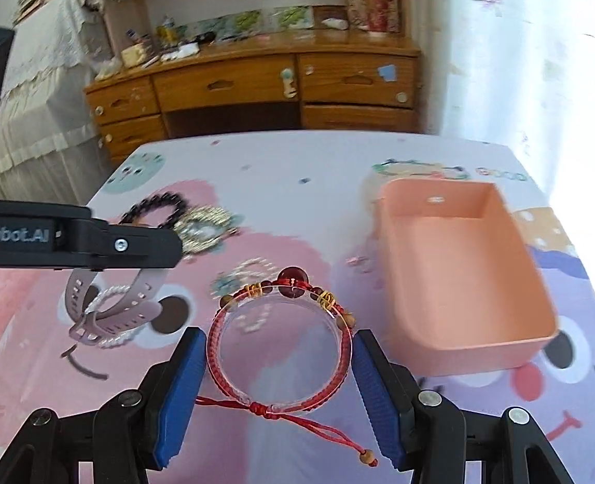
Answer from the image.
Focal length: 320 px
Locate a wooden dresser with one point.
(254, 89)

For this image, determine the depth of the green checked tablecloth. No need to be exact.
Not in this picture

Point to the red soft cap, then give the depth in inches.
Not in this picture

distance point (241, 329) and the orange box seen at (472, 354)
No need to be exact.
7 inches

